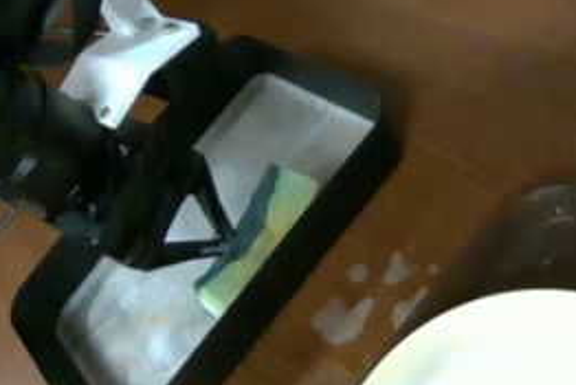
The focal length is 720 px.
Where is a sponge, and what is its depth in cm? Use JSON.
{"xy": [289, 190], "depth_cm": 47.7}
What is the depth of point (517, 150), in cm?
40.1
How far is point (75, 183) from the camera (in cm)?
33.9
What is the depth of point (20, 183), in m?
0.32
